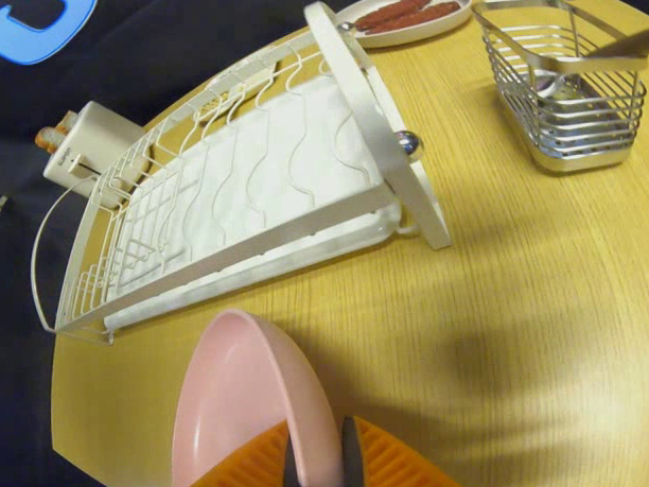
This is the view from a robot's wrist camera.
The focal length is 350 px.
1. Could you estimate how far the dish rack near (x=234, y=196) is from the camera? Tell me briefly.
0.328 meters, roughly.
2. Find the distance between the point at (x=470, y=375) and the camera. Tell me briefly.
About 0.160 meters.
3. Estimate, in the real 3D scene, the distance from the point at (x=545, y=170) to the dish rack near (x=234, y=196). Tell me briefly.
About 0.268 meters, straight-line.
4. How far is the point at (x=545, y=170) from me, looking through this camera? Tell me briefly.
I'd estimate 0.191 meters.
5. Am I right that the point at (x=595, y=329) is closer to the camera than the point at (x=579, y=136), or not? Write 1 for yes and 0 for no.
1
